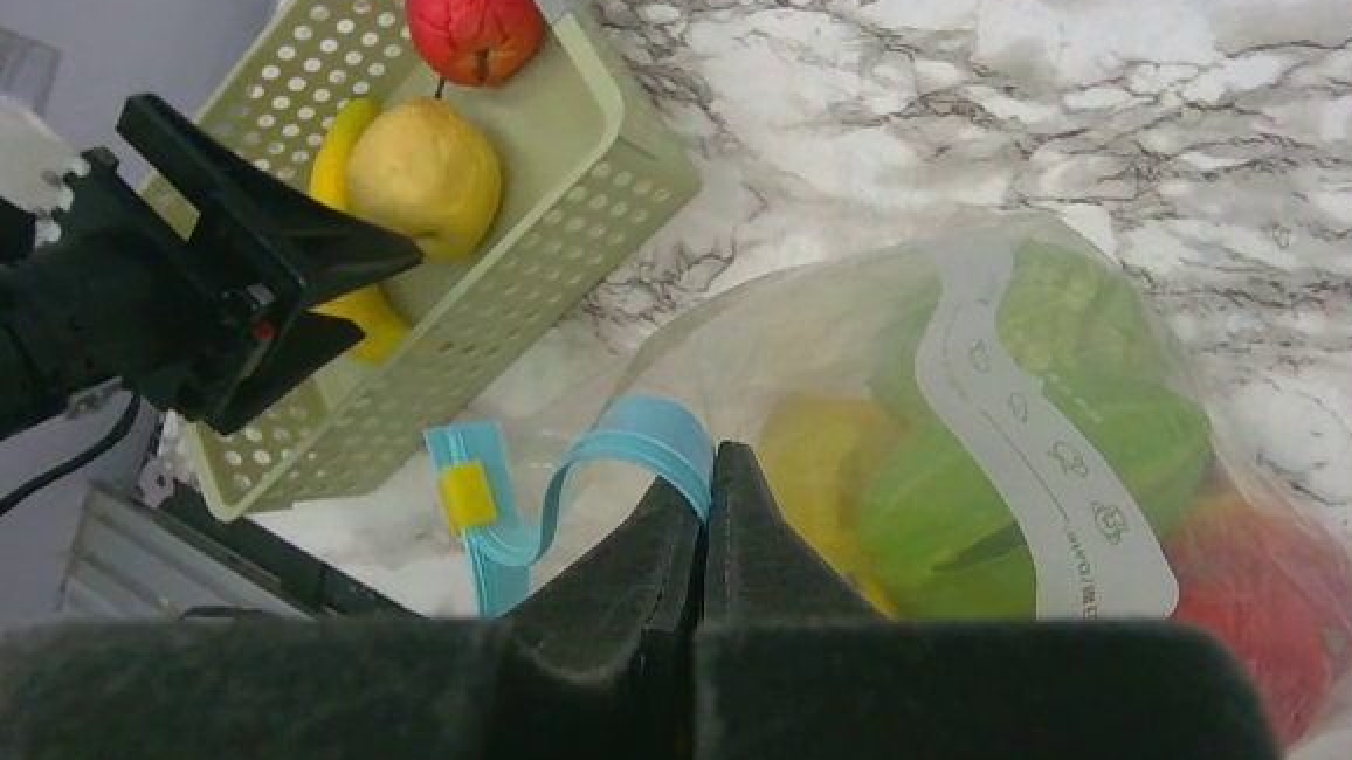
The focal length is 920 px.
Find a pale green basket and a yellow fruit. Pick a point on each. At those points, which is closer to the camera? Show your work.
Pale green basket: at (599, 174), depth ≈ 36.6 cm
Yellow fruit: at (424, 169), depth ≈ 43.6 cm
Depths: 36.6 < 43.6
Closer: pale green basket
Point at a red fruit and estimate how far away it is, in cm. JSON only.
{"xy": [476, 22], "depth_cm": 44.4}
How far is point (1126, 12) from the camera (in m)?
0.358
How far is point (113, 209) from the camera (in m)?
0.334
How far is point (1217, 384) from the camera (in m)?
0.328
